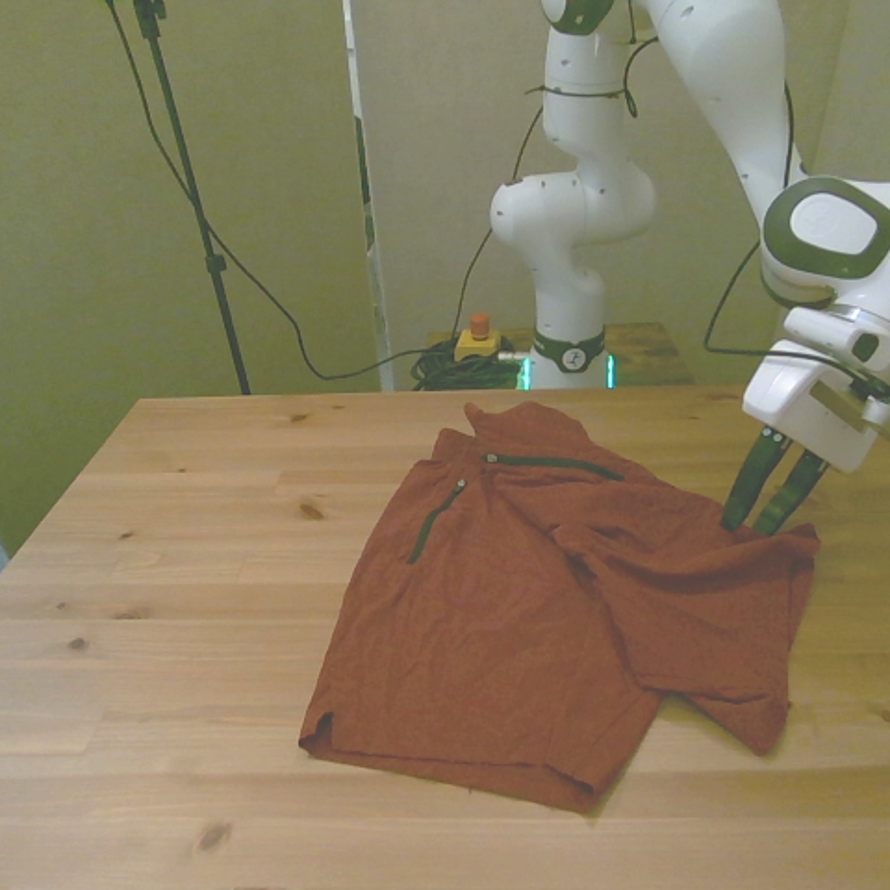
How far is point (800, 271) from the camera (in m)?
0.65
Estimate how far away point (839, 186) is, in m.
0.62
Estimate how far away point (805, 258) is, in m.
0.64
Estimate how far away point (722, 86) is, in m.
0.71
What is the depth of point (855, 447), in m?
0.70
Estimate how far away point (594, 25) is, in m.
0.81
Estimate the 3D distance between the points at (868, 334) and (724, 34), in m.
0.31
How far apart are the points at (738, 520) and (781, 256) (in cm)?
24.1
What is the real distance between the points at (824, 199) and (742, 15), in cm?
19.2
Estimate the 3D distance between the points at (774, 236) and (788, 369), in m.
0.14
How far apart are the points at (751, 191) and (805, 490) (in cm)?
32.2
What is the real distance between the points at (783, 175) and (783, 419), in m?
0.30
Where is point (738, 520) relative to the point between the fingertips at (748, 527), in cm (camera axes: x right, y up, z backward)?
-2.2, 1.1, 3.5
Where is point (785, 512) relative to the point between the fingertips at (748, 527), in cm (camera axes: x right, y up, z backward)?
4.0, 1.3, -1.0
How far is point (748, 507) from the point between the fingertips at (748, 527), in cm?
4.7
